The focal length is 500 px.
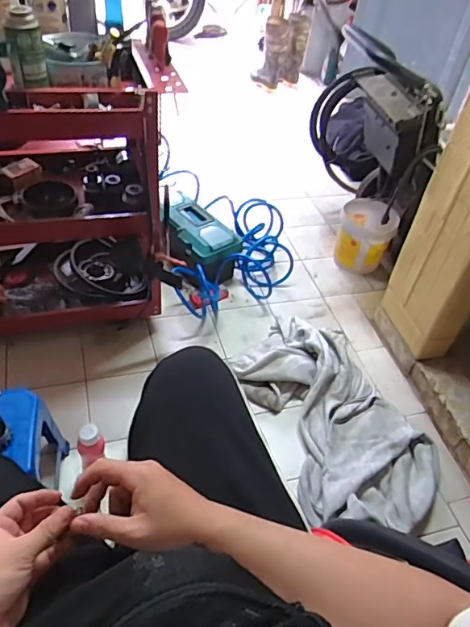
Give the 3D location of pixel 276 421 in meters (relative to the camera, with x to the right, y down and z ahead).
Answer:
(0.113, 0.291, 1.352)

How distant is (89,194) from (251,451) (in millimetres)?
959

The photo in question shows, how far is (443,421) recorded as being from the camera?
1430 mm

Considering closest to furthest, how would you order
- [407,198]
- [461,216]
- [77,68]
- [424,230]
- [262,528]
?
[262,528] < [77,68] < [461,216] < [424,230] < [407,198]

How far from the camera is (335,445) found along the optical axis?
129.4 centimetres

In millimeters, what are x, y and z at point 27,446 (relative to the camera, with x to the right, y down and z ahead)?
(-398, 255, 956)

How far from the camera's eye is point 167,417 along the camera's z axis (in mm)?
686

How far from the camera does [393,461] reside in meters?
1.31

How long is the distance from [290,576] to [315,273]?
1.48 m

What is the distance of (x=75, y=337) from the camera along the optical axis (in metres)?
1.48

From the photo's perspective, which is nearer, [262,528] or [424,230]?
[262,528]

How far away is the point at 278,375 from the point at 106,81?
0.85 meters

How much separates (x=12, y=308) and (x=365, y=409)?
1024 millimetres

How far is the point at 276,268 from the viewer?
1.87 metres

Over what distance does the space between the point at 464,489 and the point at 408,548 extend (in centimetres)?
66.2

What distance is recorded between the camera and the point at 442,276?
1339 mm

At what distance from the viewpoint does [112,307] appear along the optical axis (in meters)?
1.49

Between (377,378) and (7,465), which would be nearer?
(7,465)

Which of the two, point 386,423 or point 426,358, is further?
point 426,358

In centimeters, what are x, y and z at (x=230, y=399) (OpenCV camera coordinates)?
(-0.7, 12.1, 70.1)

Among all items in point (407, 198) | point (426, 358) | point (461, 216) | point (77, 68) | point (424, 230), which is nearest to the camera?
point (77, 68)

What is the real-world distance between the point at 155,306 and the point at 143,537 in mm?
1054

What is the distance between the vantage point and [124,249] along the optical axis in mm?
1567
